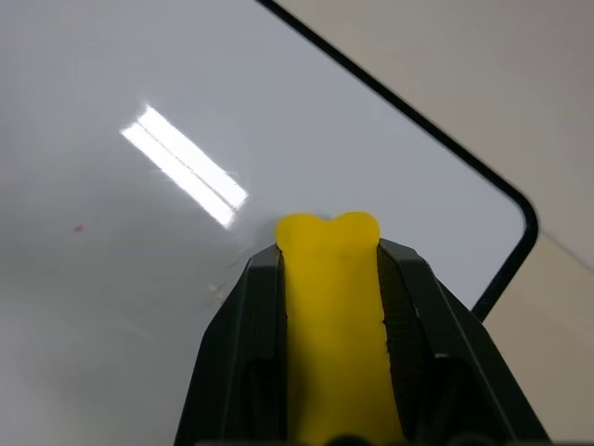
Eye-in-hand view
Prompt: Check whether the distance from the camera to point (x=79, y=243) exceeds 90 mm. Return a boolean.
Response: True

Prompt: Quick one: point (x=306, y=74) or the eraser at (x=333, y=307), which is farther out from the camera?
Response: Point (x=306, y=74)

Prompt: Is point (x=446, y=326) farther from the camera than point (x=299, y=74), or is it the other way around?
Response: Point (x=299, y=74)

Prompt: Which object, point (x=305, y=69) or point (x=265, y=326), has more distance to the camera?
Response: Point (x=305, y=69)

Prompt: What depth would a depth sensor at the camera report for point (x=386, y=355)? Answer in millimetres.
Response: 83 mm

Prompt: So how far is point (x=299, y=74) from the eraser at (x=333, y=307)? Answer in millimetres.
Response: 87 mm

